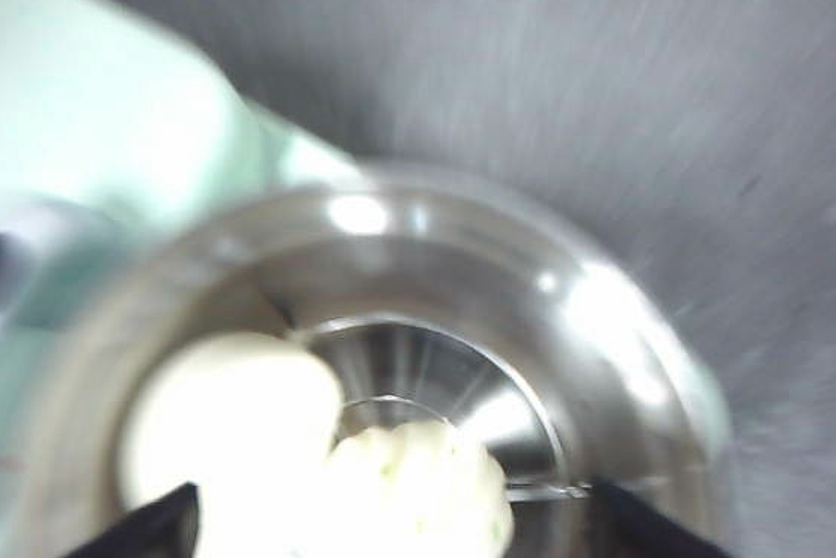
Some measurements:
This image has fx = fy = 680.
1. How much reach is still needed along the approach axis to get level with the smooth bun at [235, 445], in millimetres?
34 millimetres
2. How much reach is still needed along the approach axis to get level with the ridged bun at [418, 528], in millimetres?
30 millimetres
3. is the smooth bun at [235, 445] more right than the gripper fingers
No
